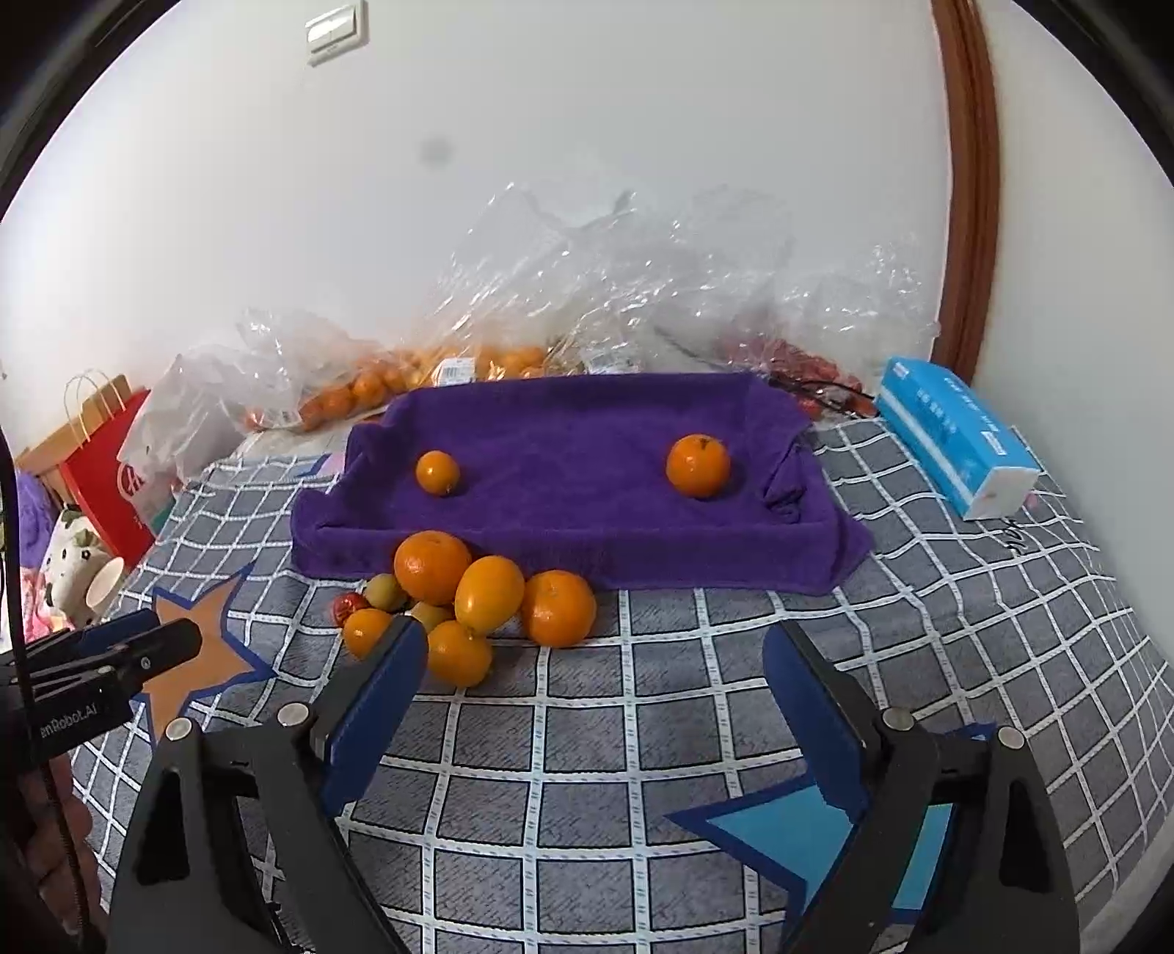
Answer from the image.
The z-distance from the camera to the tangerine at (698, 459) is 29cm.
The width across the tangerine at (698, 459) works out to 4cm.
The distance of the tangerine at (698, 459) from the grey checked cloth at (511, 826) is about 24cm.
From the lens, the purple towel at (564, 485) is about 33cm away.
